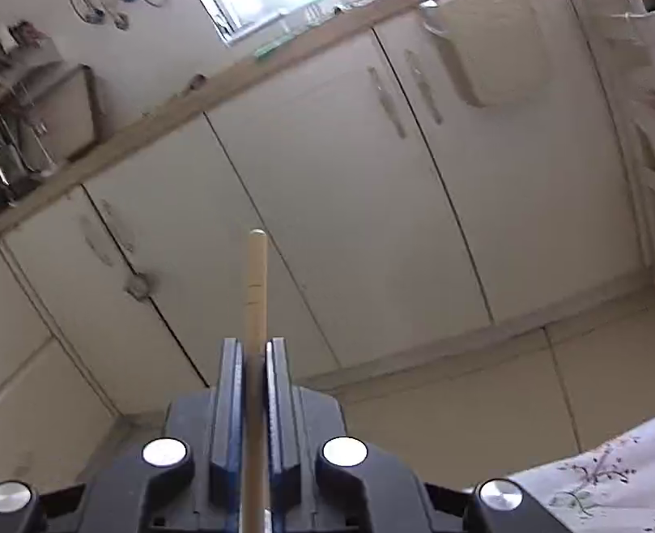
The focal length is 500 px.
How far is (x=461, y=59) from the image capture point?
2.341 feet

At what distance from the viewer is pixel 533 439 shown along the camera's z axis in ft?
2.693

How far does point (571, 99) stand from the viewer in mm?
810

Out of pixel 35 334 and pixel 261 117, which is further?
pixel 35 334

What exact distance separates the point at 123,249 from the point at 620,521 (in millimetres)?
1116

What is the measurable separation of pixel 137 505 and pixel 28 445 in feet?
4.330

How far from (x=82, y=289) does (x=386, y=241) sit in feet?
2.593

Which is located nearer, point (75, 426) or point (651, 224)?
point (651, 224)

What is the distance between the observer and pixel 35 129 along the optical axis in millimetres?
1436

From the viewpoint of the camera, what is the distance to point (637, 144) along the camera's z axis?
77.9cm

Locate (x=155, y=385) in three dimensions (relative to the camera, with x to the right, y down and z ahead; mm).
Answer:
(-473, 340, 1310)

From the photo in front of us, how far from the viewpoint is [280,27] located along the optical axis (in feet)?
4.434

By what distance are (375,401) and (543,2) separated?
0.908 metres

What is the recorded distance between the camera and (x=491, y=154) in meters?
0.885

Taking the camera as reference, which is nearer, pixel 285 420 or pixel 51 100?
pixel 285 420

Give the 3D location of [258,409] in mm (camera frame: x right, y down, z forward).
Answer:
(-16, 34, 115)

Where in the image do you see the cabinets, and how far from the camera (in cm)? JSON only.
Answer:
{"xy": [416, 194], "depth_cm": 94.8}

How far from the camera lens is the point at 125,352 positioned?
1269 millimetres
